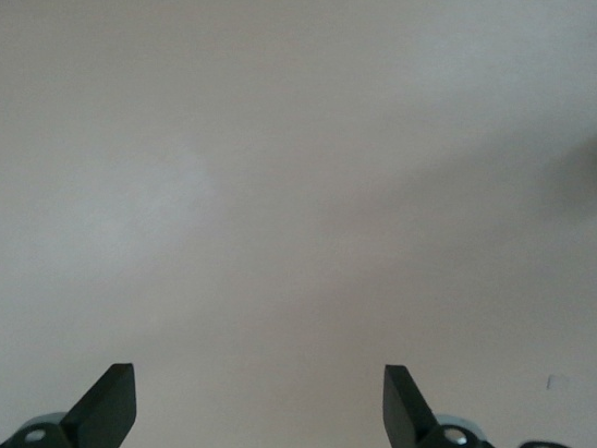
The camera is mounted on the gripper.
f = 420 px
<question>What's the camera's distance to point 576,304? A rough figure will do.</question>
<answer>0.51 m</answer>
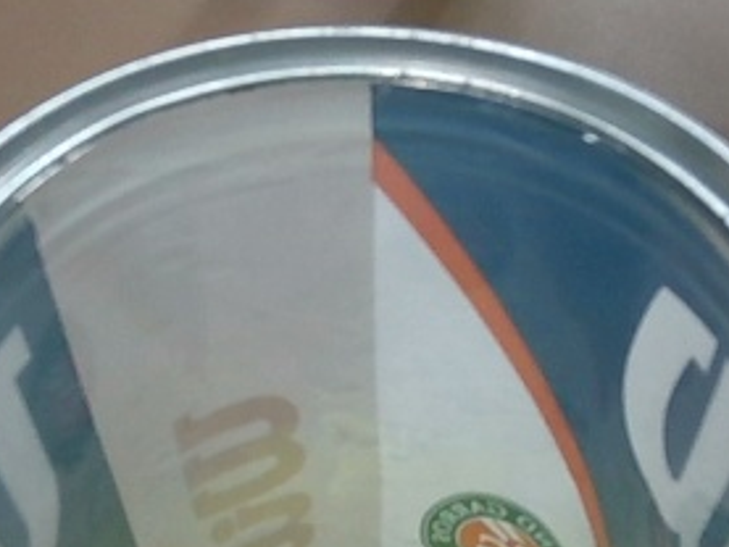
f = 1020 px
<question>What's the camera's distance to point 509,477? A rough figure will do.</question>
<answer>0.17 m</answer>
